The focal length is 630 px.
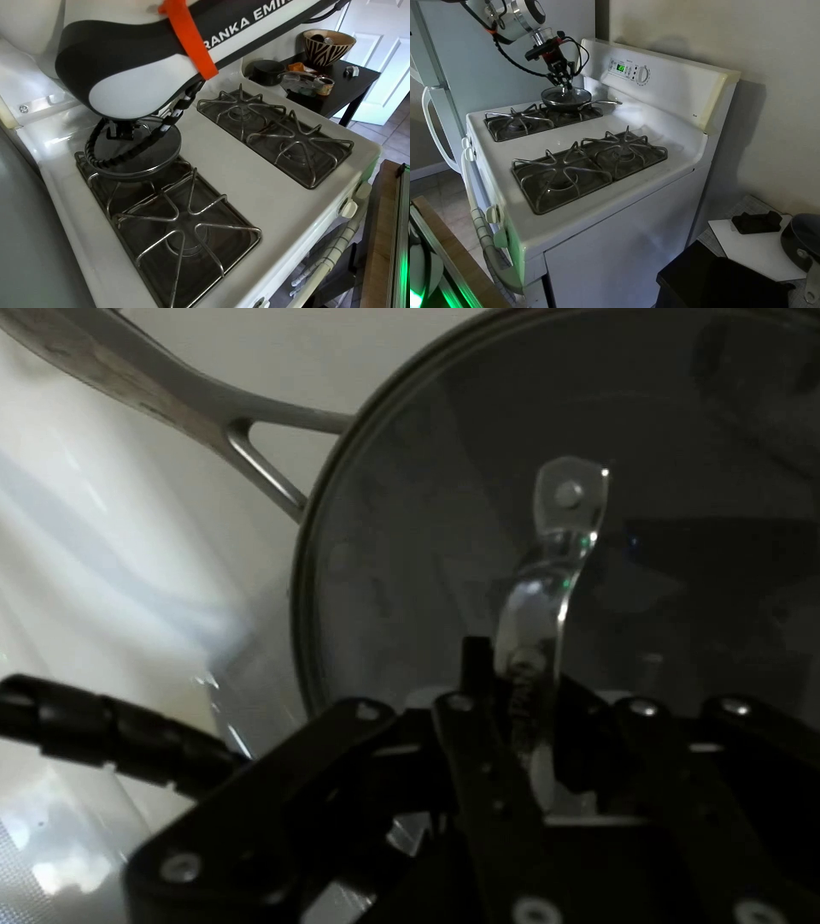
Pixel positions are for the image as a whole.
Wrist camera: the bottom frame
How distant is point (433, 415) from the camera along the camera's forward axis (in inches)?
7.45

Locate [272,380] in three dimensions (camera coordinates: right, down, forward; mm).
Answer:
(-68, -117, 308)

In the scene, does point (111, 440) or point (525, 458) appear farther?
point (111, 440)

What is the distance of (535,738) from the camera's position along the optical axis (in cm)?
13.6

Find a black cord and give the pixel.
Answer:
(123, 739)

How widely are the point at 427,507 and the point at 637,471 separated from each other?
62mm

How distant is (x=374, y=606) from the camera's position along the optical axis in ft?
0.701

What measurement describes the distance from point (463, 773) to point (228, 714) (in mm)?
253

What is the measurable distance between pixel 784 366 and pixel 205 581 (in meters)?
0.279

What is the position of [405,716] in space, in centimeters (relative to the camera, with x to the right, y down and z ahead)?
(-0.1, 2.0, 12.3)

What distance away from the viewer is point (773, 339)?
0.520 feet

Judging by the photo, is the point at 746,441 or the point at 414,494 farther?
the point at 414,494

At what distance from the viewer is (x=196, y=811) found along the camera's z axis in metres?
0.094

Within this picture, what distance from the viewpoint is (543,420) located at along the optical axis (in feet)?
0.600

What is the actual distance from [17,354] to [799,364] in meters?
0.380

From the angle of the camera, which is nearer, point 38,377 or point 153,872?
point 153,872

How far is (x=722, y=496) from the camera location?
17.7 cm

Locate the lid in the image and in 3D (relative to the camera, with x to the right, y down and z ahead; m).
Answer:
(666,496), at (0.072, -0.034, 0.181)

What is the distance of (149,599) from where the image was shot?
1.077 feet
